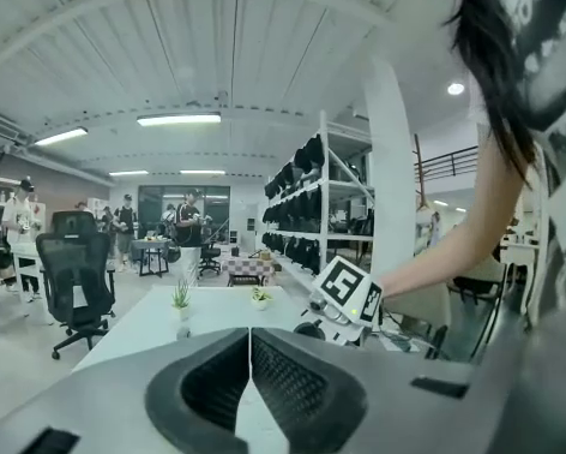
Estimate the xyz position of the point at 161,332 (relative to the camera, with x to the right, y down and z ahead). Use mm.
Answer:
(-337, 303, 393)

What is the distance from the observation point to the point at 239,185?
14.995ft

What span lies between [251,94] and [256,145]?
1.752m

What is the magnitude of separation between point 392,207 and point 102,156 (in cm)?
608.2

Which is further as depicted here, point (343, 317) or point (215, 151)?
point (215, 151)

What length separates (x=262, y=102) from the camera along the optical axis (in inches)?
97.28

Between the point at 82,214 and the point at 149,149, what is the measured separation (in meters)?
3.812

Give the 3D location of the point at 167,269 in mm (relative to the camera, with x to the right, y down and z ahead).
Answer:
(-2562, 956, 3443)

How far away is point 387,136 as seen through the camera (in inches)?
53.86

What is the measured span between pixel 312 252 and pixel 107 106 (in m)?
3.599

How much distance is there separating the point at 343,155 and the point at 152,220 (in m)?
4.526

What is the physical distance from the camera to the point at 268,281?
2319 millimetres

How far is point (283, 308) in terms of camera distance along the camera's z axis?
0.677 meters

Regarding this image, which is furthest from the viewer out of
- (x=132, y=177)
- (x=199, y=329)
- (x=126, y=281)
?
(x=132, y=177)

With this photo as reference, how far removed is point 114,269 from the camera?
44.37 inches

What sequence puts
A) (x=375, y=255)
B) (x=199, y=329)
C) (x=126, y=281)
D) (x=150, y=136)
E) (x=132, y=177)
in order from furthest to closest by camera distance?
1. (x=132, y=177)
2. (x=150, y=136)
3. (x=126, y=281)
4. (x=375, y=255)
5. (x=199, y=329)

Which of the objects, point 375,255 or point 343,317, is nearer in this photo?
point 343,317

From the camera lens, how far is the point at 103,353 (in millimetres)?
239

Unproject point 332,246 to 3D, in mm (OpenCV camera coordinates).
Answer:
(1198, 466, 4352)

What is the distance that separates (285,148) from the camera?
4.097 meters

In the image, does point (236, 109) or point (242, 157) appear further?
point (242, 157)

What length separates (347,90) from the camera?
7.189ft

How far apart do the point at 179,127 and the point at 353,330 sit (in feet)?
12.761
